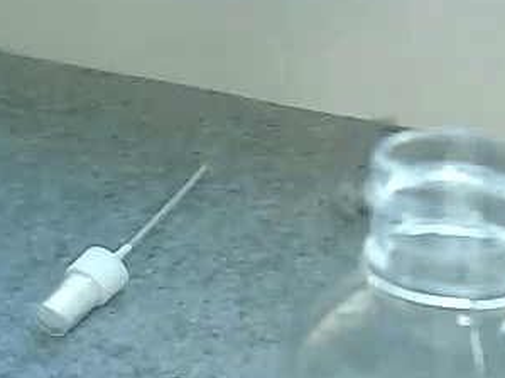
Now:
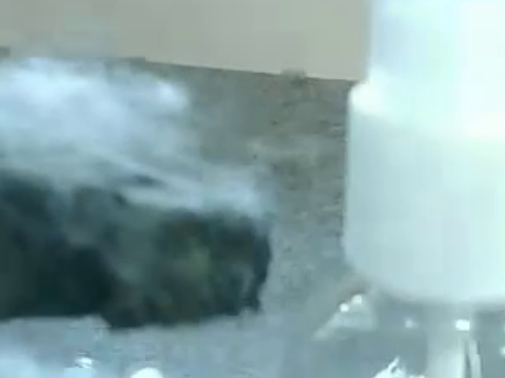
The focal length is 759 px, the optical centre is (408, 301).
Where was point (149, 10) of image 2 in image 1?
[249, 50]
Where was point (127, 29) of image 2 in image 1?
[226, 65]
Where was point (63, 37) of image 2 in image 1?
[164, 68]
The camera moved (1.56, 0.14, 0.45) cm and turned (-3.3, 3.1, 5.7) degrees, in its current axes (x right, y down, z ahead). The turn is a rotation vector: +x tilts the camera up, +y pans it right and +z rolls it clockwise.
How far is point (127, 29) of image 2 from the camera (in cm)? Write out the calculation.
Match in image 1: (226, 65)
Lens distortion: small
Corrected for the turn = (226, 65) rotated by (3.3, -3.1, -5.7) degrees = (152, 34)
Parallax in x = 152 - 127 = 25 px
Pixels from centre = 152 - 408 = -256 px
Depth = (focal length × move right - pixels from centre × move ahead) / parallax = (759 × 1.56 - (-256) × 0.45) / 25 = (1184.04 - (-115.2)) / 25 = 1299.24 / 25 = 52.0 cm
